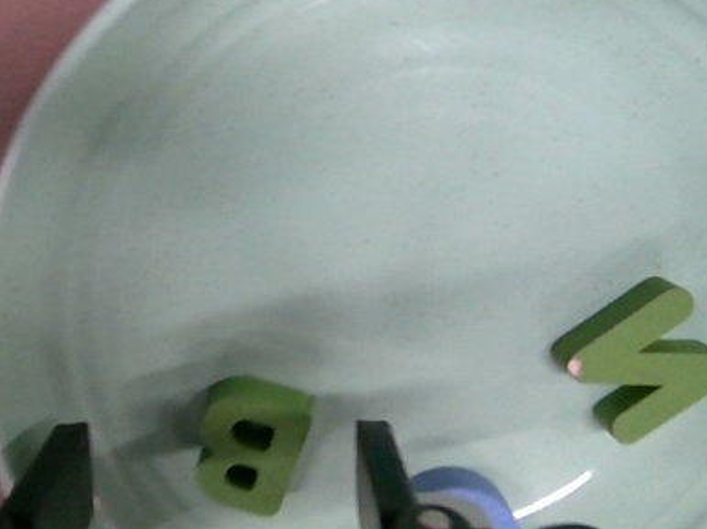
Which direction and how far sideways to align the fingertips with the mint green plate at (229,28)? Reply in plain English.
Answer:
Taken left-right from the claw, the mint green plate at (229,28) is located 0.1 in right.
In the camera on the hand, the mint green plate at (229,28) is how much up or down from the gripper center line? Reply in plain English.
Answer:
Viewed through the wrist-mounted camera, the mint green plate at (229,28) is displaced vertically from the gripper's boresight by 3.8 in up.
